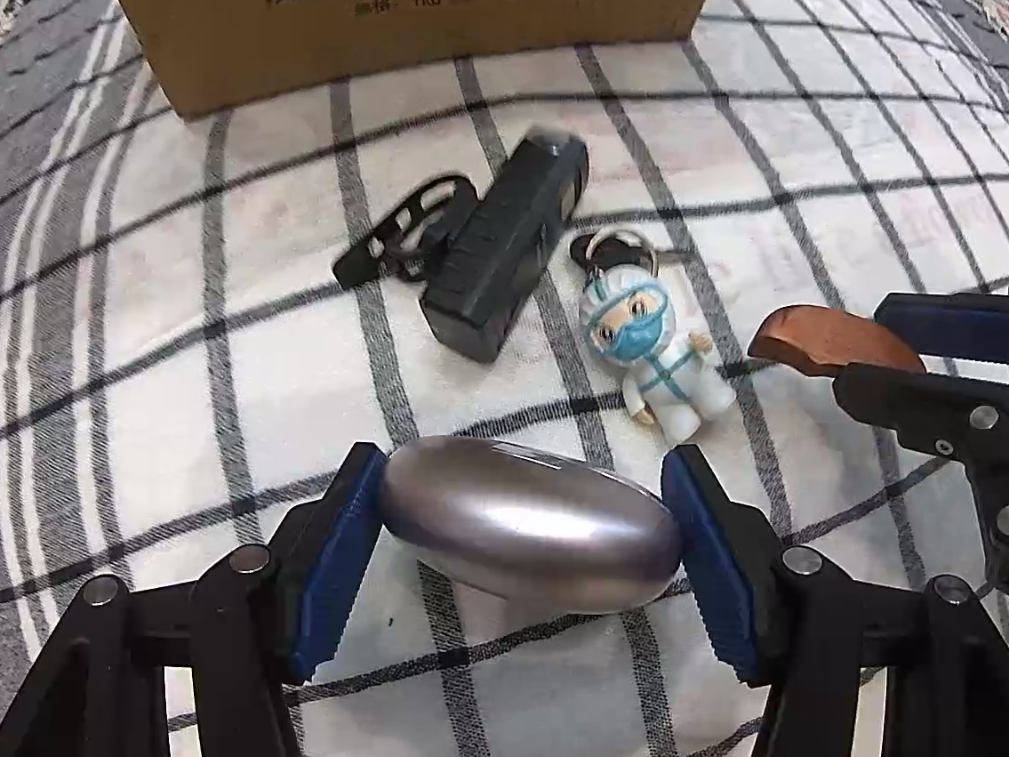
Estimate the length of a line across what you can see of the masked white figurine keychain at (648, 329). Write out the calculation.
Real size ≈ 2.4 cm
Edges: (599, 357), (676, 314)
Apparent size = √((676 − 599)² + (357 − 314)²) = 88 px
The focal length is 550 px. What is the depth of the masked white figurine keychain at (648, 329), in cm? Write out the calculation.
Depth = focal length × real size / apparent size = 550 × 2.4 / 88 = 15.0 cm
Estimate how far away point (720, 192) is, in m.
0.191
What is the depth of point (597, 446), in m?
0.151
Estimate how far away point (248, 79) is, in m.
0.178
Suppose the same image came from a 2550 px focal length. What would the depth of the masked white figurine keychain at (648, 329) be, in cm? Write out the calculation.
Depth = focal length × real size / apparent size = 2550 × 2.4 / 88 = 69.5 cm
